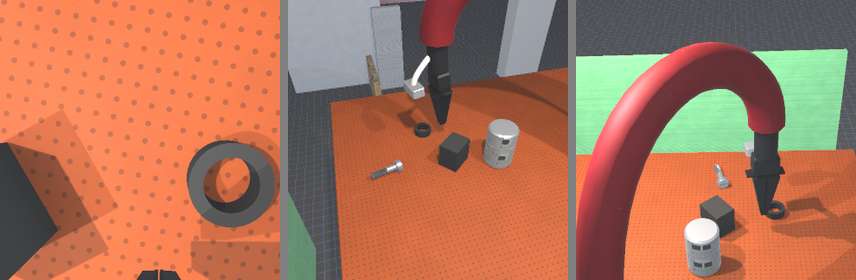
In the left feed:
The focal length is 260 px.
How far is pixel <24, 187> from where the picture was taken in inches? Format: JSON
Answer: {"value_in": 6.6}
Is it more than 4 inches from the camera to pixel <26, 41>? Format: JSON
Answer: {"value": true}
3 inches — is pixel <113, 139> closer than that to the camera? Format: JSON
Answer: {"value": false}
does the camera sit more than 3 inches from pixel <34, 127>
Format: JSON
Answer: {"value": true}
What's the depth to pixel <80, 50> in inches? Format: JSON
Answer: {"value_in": 6.5}
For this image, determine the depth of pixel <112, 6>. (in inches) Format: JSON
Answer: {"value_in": 6.3}
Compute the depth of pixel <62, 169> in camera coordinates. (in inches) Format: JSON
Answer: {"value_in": 6.8}
